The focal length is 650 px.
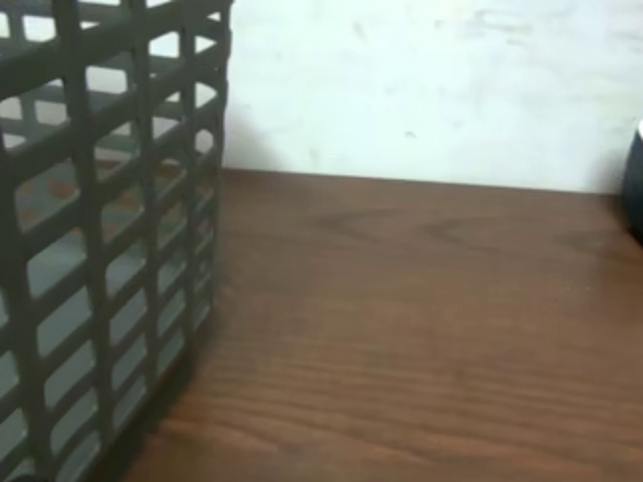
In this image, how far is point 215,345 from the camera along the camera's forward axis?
15.24 inches

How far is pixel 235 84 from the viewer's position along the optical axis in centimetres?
59.3

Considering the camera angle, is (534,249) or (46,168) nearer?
(46,168)

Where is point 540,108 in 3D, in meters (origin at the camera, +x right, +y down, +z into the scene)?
(0.198, -0.119, 0.585)

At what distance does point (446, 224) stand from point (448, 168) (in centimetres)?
10.1

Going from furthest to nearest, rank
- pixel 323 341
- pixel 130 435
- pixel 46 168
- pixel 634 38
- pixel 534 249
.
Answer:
pixel 634 38 → pixel 534 249 → pixel 323 341 → pixel 130 435 → pixel 46 168

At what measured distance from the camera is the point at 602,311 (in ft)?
1.41

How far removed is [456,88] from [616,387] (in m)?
0.32

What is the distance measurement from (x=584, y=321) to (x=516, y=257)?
0.285 ft

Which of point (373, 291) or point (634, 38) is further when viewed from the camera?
point (634, 38)

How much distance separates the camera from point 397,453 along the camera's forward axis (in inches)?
12.39

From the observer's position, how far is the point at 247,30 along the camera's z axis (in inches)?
22.48

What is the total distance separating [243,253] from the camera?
483 mm

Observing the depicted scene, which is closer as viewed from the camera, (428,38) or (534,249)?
(534,249)

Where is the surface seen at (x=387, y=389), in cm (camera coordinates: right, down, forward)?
(3.7, 8.3, 35.6)

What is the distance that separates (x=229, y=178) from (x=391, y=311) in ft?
0.81

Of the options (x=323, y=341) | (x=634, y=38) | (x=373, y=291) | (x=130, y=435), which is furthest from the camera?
(x=634, y=38)

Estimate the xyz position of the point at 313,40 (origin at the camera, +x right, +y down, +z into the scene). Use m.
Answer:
(-0.006, -0.172, 0.571)

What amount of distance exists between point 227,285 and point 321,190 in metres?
0.18

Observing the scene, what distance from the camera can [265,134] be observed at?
2.017 ft

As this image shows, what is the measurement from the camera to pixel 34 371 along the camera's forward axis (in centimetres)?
20.0

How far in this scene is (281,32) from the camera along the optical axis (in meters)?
0.57

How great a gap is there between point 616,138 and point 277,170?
317 mm
